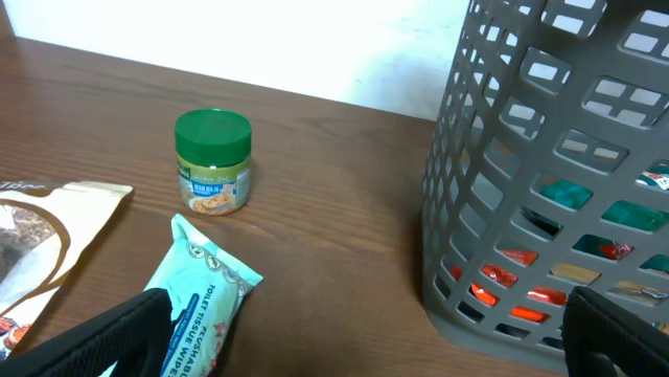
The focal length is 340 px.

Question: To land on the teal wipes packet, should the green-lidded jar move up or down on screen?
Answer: down

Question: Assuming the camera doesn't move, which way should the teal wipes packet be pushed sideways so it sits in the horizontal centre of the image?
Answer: right

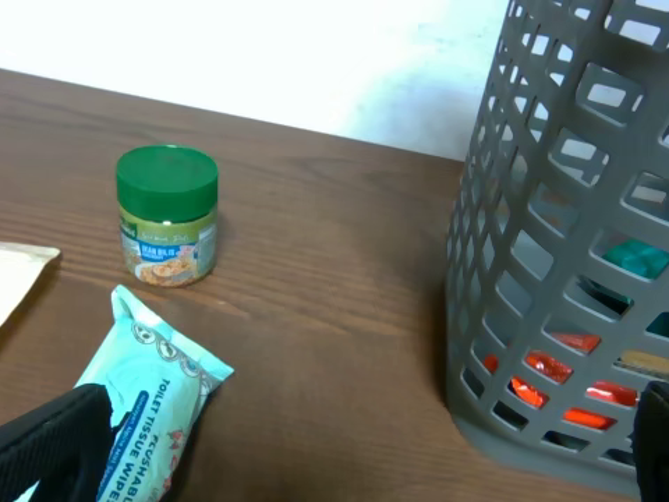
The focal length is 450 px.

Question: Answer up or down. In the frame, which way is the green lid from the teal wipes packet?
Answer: up

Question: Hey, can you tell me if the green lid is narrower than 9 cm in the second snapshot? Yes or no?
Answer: Yes

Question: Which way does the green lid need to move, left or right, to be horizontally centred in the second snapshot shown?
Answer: right

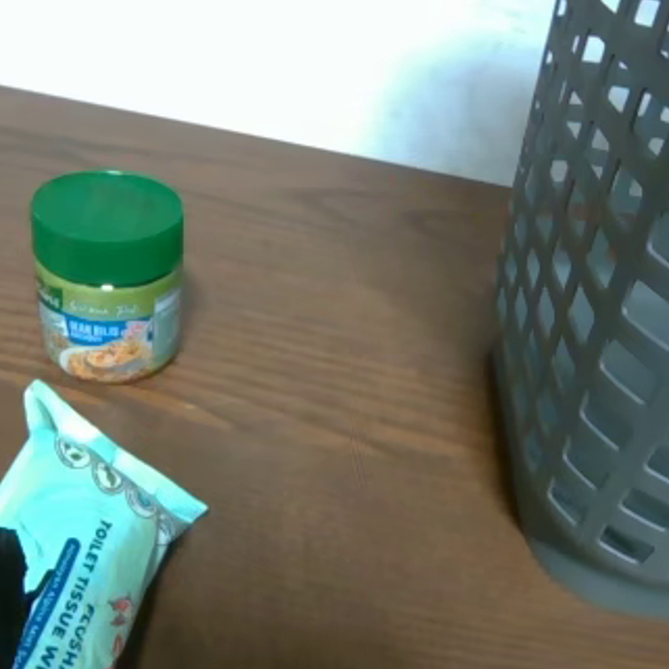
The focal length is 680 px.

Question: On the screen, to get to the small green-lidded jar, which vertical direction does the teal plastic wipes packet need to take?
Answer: up

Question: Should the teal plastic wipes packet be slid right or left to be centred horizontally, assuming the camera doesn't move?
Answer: right

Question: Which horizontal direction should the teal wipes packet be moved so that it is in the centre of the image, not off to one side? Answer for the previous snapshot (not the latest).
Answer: right

